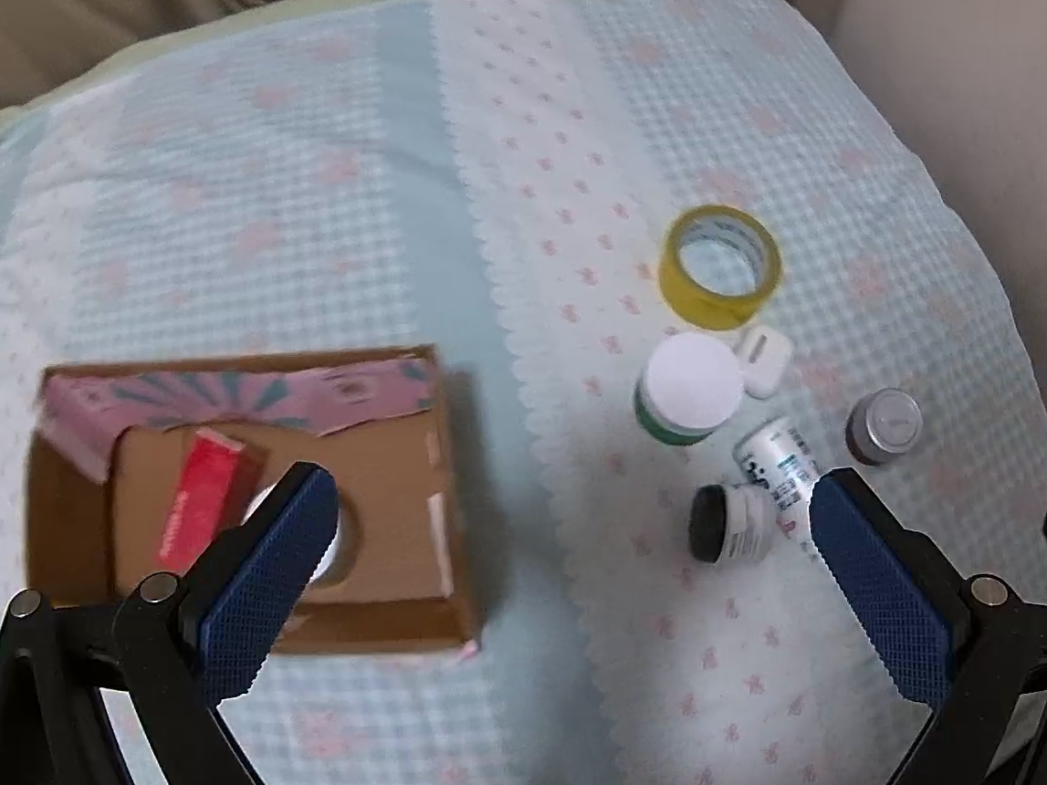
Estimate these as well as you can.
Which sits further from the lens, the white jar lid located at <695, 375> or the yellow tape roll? the yellow tape roll
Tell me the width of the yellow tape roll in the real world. about 3.6 in
